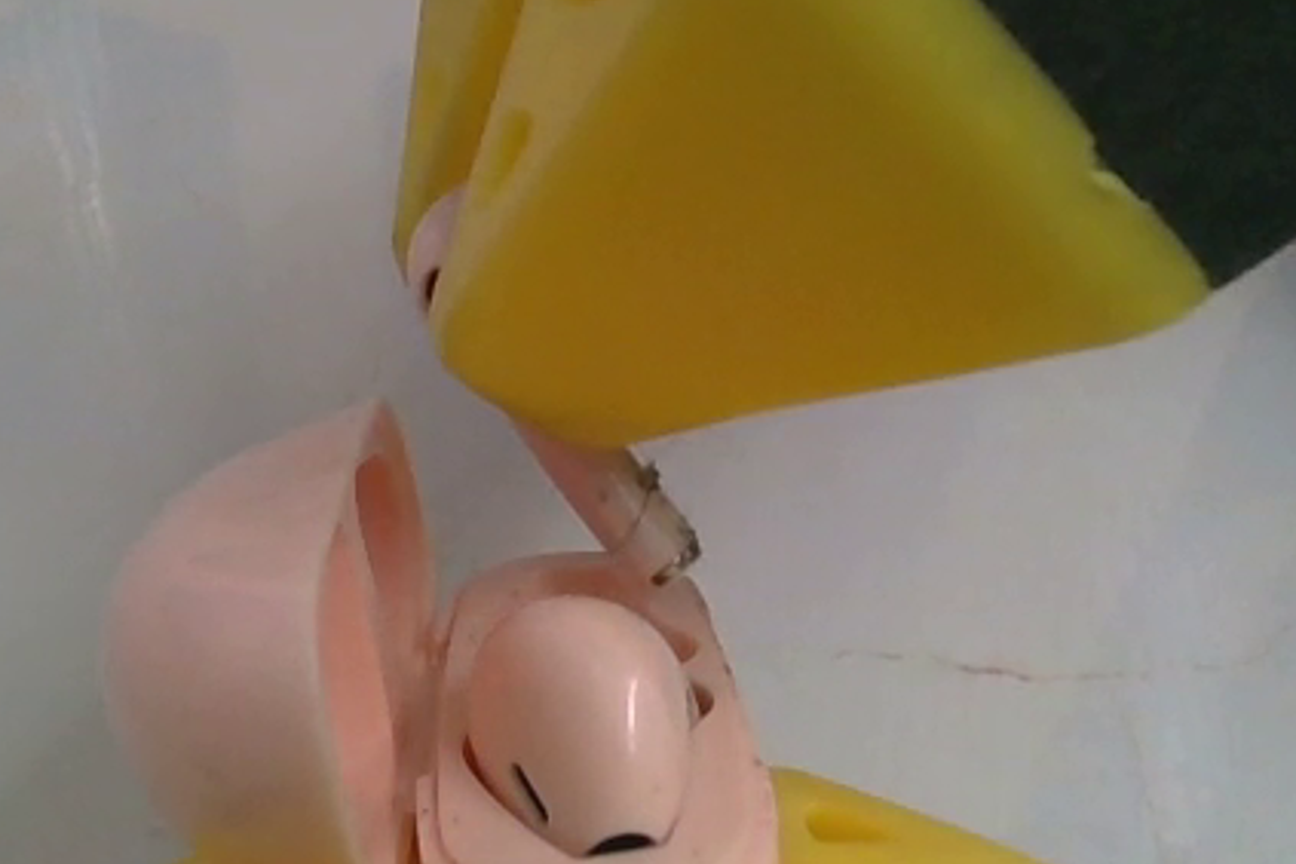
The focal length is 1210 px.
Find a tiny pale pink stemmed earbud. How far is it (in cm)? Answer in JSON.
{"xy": [577, 690], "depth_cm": 6.6}
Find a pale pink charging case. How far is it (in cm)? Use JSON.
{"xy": [286, 666], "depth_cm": 5.9}
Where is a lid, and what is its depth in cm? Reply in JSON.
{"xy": [271, 608], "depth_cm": 6.1}
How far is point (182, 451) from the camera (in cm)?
26.4
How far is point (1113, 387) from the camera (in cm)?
31.4
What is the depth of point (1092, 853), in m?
0.200
